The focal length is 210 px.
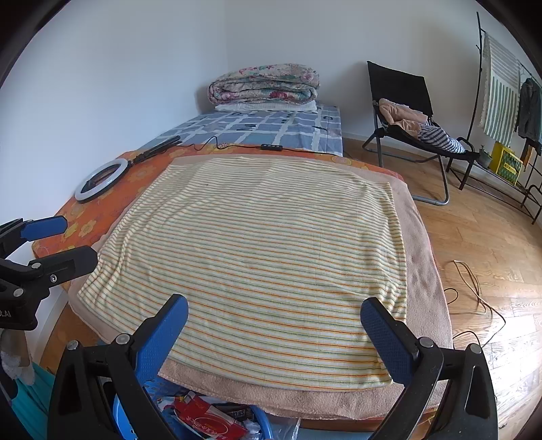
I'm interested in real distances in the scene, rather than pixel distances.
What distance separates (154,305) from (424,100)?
6.199ft

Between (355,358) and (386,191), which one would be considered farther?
(386,191)

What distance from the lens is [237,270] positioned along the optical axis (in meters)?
0.29

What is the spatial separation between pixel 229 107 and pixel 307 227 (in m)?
1.25

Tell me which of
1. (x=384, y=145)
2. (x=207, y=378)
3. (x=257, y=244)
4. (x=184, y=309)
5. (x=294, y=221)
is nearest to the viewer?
(x=184, y=309)

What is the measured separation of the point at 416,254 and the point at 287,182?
30.3 centimetres

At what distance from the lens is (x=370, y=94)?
4.288ft

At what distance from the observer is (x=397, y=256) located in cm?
31.0

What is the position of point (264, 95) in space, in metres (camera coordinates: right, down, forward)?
(-0.049, -0.894, 1.121)

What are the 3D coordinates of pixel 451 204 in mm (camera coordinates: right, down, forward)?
(1144, -200, 960)

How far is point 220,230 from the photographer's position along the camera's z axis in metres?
0.35

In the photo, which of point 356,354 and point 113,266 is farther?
point 113,266

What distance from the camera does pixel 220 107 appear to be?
1201 mm

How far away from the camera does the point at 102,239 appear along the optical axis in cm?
33.8

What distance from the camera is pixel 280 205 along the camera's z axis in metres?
0.39

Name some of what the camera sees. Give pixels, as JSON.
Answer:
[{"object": "dark candy wrapper", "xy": [237, 414]}]

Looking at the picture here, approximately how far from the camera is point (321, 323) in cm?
23.3

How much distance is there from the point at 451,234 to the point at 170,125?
171.0 cm
